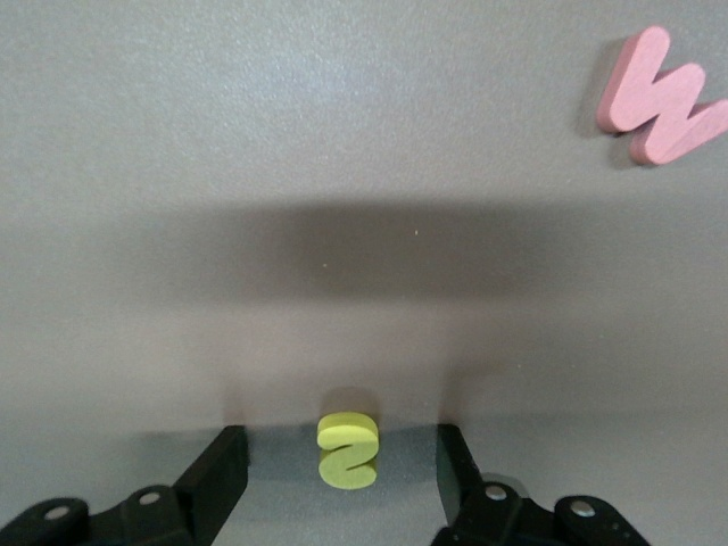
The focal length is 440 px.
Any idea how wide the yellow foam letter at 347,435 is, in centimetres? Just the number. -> 1.8
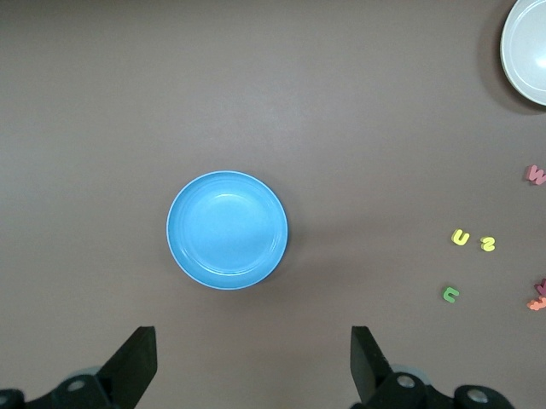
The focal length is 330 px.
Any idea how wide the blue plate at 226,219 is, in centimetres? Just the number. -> 19.7
